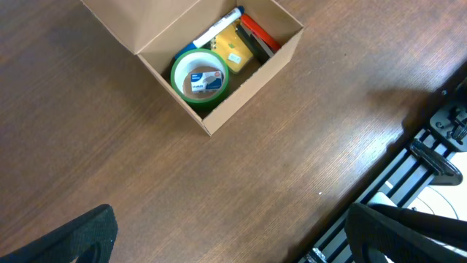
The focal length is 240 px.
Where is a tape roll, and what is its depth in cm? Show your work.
Location: (200, 58)
Edges: (199, 49), (199, 109)
Apparent size = 109 − 49 = 60 px
Real size ≈ 9.5 cm
Depth = focal length × real size ÷ apparent size = 240 × 9.5 ÷ 60 = 38.0 cm
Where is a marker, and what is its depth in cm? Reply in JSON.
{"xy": [237, 12], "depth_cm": 38.6}
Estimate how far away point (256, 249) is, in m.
0.365
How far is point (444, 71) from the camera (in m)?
0.409
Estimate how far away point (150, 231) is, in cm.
37.3
